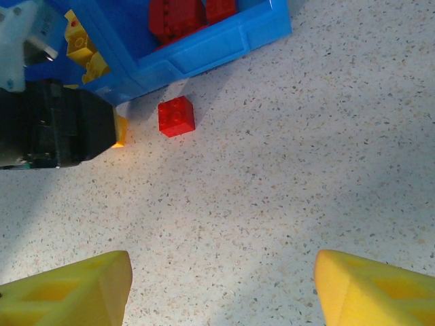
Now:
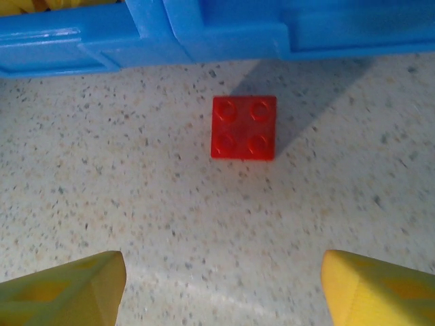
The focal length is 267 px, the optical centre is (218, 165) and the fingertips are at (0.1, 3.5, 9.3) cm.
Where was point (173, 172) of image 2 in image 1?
[148, 152]
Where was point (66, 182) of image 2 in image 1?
[96, 175]
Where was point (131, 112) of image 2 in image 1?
[127, 129]
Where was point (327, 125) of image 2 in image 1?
[217, 105]
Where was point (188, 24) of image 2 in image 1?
[131, 70]
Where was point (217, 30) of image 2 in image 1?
[143, 70]
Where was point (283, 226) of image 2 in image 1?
[205, 161]
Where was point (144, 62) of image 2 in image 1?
[125, 98]
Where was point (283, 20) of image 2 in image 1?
[166, 58]
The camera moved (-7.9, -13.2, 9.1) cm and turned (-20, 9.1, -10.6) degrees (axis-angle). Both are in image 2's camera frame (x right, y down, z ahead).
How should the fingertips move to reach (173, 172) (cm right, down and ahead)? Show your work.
Same point in image 1: (148, 152)
Lens distortion: small
With the camera's turn undone = (148, 152) rotated by (20, -9.1, 10.6) degrees = (105, 30)
Disparity in y = 30 - 172 = -142 px
Pixels from centre = 30 - 165 = -135 px
Depth = (focal length * move down - pixels from centre * move ahead) / disparity = (267 * (-13.2) - (-135) * 9.1) / (-142) = (-3524.4 - (-1228.5)) / (-142) = -2295.9 / (-142) = 16.2 cm
Right of the camera = (x - centre x) * depth / focal length = (173 - 218) * 16.2 / 267 = -2.7 cm
Down from the camera = (y - centre y) * depth / focal length = (172 - 165) * 16.2 / 267 = 0.4 cm
From the fingertips = (right, down, depth) - fingertips = (-2.7, 0.4, 16.2) - (0.1, 3.5, 9.3) = (-2.8, -3.1, 6.9) cm
Between the fingers? no
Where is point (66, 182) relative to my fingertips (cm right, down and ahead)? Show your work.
Same point in image 1: (96, 175)
Lens distortion: small
With the camera's turn undone = (96, 175) rotated by (20, -9.1, 10.6) degrees = (39, 44)
Disparity in y = 44 - 182 = -138 px
Pixels from centre = 44 - 165 = -121 px
Depth = (focal length * move down - pixels from centre * move ahead) / disparity = (267 * (-13.2) - (-121) * 9.1) / (-138) = (-3524.4 - (-1101.1)) / (-138) = -2423.3 / (-138) = 17.6 cm
Right of the camera = (x - centre x) * depth / focal length = (66 - 218) * 17.6 / 267 = -10.0 cm
Down from the camera = (y - centre y) * depth / focal length = (182 - 165) * 17.6 / 267 = 1.1 cm
From the fingertips = (right, down, depth) - fingertips = (-10.0, 1.1, 17.6) - (0.1, 3.5, 9.3) = (-10.1, -2.4, 8.3) cm
Between the fingers? no
